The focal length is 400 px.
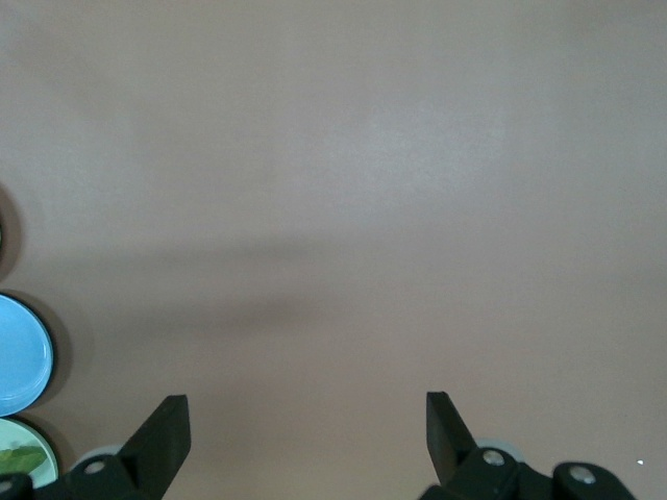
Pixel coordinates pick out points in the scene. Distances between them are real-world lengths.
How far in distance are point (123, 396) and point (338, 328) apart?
0.36 m

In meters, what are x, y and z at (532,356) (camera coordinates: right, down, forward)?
(0.307, 0.165, 0.628)

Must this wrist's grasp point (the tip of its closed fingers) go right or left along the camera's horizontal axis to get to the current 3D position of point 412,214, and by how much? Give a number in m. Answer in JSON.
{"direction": "right", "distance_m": 0.123}

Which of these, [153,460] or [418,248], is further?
[418,248]

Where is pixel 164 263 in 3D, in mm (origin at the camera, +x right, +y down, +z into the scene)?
(-261, 17, 610)

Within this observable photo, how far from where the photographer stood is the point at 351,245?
23.77 inches

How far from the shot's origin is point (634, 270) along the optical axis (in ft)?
1.99

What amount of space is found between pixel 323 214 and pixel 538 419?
0.47 metres

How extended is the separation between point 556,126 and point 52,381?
0.86m

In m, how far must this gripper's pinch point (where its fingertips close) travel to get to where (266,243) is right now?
0.46

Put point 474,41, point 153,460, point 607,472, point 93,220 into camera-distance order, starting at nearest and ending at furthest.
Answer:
point 607,472 → point 153,460 → point 474,41 → point 93,220

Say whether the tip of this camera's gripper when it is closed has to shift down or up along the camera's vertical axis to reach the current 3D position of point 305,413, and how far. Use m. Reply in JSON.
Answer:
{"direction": "down", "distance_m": 0.199}

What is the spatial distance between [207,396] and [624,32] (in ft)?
2.67

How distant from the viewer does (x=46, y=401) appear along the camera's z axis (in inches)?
25.33

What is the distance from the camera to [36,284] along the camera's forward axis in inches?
24.19

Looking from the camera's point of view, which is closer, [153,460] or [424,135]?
[153,460]

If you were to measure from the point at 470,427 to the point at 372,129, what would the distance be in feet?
1.61

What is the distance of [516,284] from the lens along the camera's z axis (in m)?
0.61

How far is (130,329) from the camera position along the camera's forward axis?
2.051 feet

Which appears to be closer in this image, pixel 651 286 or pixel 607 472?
pixel 607 472

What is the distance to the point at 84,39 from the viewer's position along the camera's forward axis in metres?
0.56

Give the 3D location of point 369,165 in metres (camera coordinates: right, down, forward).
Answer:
(0.049, -0.126, 0.586)

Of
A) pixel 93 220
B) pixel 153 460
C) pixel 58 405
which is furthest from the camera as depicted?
pixel 58 405

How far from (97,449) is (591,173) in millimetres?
885

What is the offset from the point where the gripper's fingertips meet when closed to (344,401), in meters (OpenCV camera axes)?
(0.024, 0.179, 0.477)

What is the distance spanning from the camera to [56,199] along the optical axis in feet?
1.96

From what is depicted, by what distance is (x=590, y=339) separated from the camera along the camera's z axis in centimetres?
62.3
